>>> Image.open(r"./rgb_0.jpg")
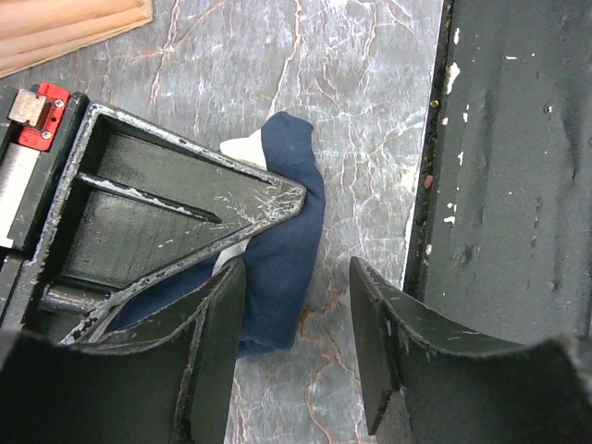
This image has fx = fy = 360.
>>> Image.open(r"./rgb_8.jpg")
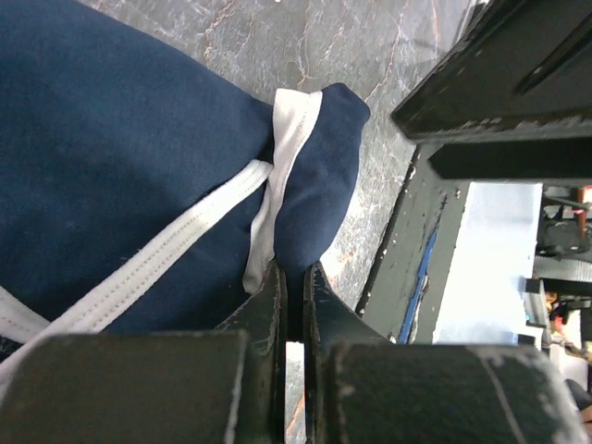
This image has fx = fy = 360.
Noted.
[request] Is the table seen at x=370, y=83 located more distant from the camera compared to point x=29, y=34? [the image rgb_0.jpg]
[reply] No
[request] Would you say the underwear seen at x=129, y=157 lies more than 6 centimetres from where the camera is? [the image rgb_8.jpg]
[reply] Yes
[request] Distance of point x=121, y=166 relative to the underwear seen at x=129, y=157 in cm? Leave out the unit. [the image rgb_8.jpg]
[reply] 0.4
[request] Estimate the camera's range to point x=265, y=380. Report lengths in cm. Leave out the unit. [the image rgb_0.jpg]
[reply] 16.6
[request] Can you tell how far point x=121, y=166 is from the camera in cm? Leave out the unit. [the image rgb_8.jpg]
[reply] 10.3
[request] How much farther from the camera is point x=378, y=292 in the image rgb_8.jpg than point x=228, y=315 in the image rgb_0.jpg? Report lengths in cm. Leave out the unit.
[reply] 12.2
